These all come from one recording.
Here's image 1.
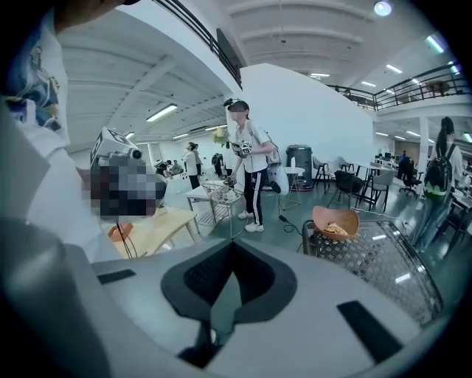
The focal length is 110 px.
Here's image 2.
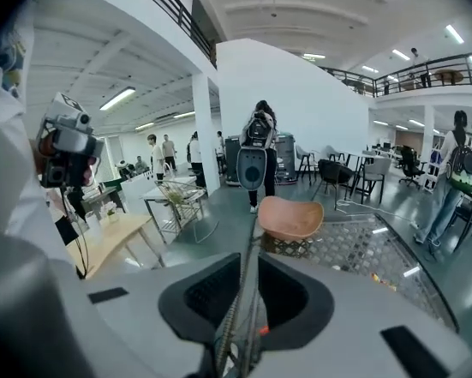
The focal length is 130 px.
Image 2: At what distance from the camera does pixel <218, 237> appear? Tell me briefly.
143 centimeters or so.
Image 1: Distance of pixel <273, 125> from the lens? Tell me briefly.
It's about 284 centimeters away.
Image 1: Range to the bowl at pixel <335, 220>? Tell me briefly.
About 46 centimeters from the camera.
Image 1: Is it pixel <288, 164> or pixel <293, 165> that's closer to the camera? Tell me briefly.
Pixel <293, 165>, I think.
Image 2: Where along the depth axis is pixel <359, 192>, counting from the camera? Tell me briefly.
Looks like 187 centimeters.
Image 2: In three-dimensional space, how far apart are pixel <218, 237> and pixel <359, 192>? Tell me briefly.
Looks like 266 centimeters.
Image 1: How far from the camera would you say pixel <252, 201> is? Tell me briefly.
Pixel <252, 201> sits about 144 centimeters away.
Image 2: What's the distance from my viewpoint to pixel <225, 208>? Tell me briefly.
It's roughly 203 centimeters from the lens.
